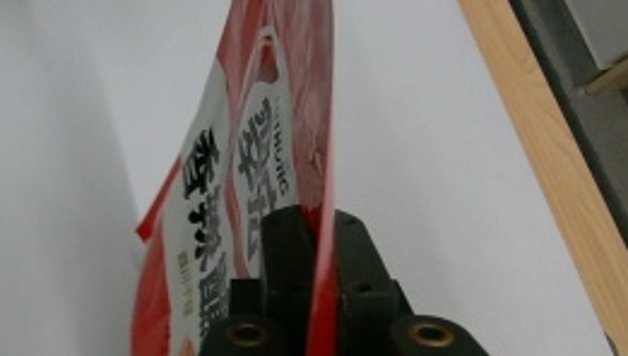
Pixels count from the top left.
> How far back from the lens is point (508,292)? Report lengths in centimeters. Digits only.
38.5
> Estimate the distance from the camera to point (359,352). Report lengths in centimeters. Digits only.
7.7
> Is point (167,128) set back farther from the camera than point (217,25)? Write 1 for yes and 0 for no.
0
